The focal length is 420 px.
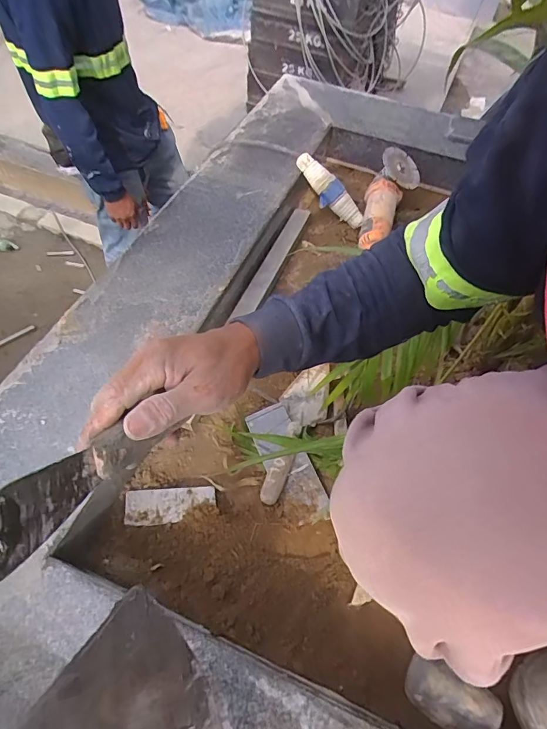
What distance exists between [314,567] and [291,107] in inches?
44.58

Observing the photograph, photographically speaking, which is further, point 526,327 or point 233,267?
point 233,267

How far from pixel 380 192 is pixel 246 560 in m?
0.799

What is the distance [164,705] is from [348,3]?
8.770 ft

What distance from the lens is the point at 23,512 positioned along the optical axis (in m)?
0.220

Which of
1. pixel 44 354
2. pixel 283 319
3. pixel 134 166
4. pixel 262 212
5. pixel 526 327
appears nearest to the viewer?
pixel 283 319

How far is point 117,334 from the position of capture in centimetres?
68.9

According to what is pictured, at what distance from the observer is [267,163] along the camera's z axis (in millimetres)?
968

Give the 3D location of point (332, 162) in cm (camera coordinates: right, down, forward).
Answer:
(15.8, -54.1, 112.8)

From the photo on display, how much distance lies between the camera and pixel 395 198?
963 mm

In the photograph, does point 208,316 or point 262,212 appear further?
point 262,212

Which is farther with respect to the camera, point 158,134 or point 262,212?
point 158,134

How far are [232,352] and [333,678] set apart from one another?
1.542 ft

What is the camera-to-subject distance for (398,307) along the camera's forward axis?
14.80 inches

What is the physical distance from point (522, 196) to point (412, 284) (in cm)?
14.1

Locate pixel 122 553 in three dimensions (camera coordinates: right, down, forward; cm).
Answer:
(-21.4, 26.9, 59.7)

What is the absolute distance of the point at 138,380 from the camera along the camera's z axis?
0.920 ft

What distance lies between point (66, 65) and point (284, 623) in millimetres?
1356

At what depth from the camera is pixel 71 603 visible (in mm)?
476

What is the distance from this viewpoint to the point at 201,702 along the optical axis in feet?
0.733

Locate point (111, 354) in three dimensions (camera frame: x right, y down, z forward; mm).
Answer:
(-257, -16, 667)

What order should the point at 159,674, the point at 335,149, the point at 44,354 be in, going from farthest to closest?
the point at 335,149, the point at 44,354, the point at 159,674

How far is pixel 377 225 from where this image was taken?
3.003ft
